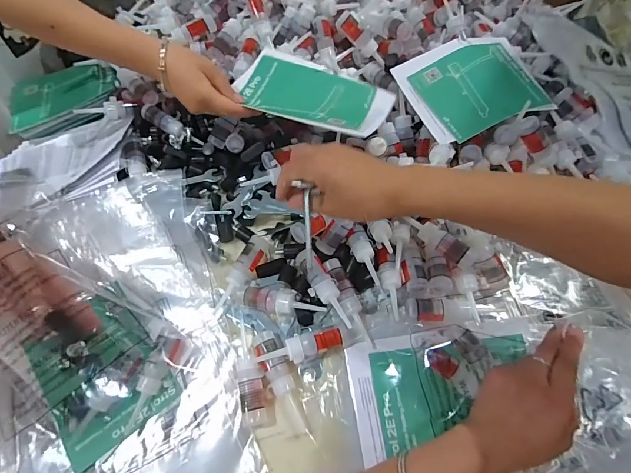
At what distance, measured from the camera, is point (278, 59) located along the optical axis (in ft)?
1.717

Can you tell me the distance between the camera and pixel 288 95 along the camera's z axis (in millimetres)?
496

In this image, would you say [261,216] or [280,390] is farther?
[261,216]

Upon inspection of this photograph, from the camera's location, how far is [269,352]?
40.3 centimetres

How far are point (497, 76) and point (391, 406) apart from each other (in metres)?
0.456

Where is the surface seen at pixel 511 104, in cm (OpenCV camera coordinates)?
(26.4, -17.8, 49.0)

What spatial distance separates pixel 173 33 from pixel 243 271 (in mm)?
395

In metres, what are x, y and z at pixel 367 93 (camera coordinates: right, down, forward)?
(0.072, -0.200, 0.509)

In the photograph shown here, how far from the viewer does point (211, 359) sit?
41.8 centimetres

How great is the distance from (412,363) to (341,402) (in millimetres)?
88

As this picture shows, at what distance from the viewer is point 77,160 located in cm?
56.7

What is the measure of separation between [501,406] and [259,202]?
0.363 m

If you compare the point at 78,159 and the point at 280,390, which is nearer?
the point at 280,390

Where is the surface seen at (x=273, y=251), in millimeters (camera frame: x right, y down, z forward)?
(-56, 20, 481)

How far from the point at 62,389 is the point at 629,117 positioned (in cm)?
77.6

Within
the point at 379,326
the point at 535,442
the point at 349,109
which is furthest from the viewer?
the point at 349,109

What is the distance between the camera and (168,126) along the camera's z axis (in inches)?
22.18

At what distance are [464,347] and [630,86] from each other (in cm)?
47.9

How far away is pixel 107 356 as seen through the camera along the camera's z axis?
404 mm

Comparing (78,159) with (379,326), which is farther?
(78,159)

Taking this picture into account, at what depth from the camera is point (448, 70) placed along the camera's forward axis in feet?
1.625

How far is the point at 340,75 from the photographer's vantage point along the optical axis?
51.9 cm

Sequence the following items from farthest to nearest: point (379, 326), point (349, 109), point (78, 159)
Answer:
point (78, 159)
point (349, 109)
point (379, 326)
